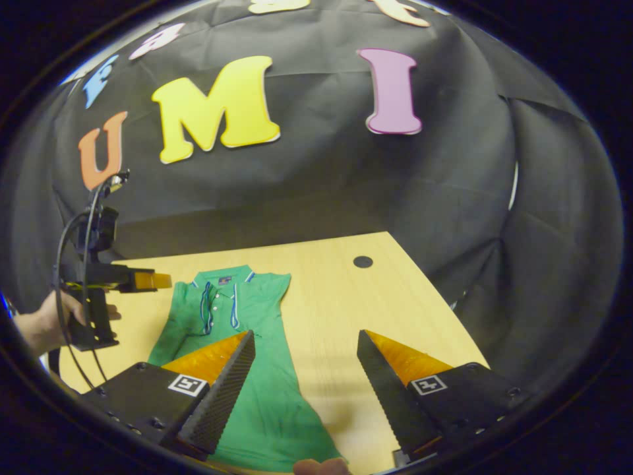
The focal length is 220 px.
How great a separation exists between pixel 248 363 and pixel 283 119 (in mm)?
518

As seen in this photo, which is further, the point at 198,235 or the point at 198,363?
the point at 198,235

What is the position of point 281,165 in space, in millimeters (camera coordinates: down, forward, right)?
(-202, 487, -85)

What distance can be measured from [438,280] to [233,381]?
2.542ft

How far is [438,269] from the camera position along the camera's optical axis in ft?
2.118

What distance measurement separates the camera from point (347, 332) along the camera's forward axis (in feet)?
1.205

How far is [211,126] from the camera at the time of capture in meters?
0.408

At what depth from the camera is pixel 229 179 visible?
1.606 ft

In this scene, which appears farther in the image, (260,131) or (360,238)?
(360,238)

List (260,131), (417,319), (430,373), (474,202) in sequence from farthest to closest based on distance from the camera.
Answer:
(474,202) → (260,131) → (417,319) → (430,373)

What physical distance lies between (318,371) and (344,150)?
0.537 meters

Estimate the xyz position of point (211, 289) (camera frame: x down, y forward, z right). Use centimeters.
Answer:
(14.4, 46.0, -25.7)

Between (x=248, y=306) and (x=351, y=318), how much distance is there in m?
0.227

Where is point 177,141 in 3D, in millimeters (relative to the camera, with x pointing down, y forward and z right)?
(-293, 413, -361)

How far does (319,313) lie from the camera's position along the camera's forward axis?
1.365ft

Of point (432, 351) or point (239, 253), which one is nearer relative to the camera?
point (432, 351)

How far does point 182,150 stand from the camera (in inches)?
16.90

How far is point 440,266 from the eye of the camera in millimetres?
638

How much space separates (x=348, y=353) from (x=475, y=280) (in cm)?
63.3

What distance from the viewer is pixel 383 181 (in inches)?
21.77

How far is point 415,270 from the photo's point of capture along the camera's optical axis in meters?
0.520

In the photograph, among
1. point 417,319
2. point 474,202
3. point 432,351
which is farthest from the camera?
point 474,202

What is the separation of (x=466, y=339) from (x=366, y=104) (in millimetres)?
623
